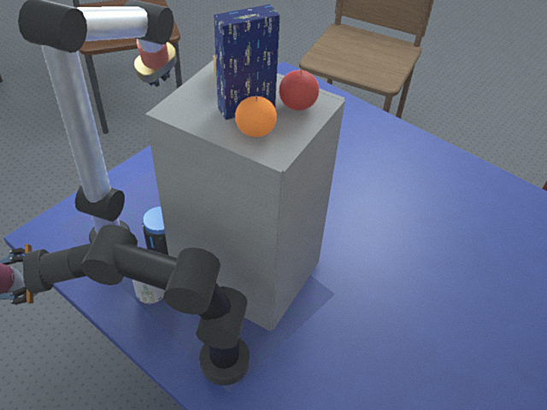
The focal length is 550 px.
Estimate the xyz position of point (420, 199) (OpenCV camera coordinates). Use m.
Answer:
(0.416, -0.016, 1.544)

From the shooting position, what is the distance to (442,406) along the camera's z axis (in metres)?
1.14

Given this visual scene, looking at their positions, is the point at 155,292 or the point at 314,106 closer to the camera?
the point at 314,106

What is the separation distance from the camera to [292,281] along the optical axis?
1.22m

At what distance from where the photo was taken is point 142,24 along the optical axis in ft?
3.65

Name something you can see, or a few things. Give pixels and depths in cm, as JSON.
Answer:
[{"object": "box", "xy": [246, 56], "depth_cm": 88.8}]

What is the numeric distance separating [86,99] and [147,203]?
46.9 cm

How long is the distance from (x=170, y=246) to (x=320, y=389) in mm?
449

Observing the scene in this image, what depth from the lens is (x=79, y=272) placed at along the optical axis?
105.5 cm

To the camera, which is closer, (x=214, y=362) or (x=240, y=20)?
(x=240, y=20)

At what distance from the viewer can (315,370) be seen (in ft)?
3.87

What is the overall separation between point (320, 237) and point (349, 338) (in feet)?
0.79

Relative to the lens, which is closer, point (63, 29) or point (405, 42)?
point (63, 29)

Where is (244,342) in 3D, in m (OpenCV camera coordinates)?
(-0.064, 0.296, 1.183)

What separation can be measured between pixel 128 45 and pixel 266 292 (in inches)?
63.76

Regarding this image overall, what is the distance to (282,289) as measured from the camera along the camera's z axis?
3.841 feet

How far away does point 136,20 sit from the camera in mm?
1095

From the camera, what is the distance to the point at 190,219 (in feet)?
3.65
